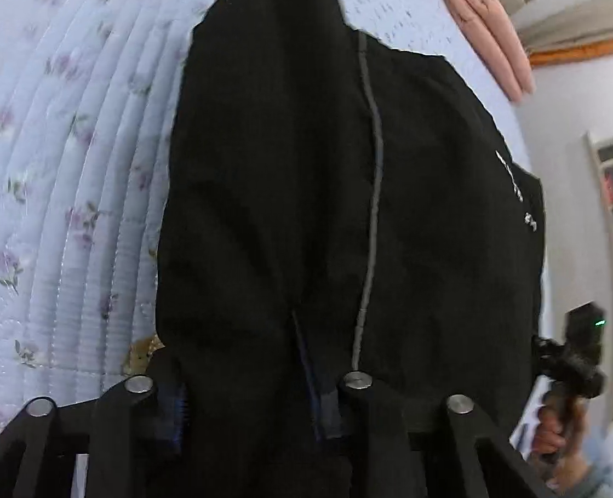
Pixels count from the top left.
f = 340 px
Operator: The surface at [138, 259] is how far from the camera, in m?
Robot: 0.142 meters
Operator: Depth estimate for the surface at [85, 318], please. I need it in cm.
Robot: 12.1 centimeters
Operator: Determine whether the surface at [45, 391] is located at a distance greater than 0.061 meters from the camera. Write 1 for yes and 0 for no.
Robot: 1
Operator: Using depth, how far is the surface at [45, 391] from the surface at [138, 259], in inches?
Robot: 3.0 inches
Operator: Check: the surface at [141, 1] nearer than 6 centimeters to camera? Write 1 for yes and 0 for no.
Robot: 0
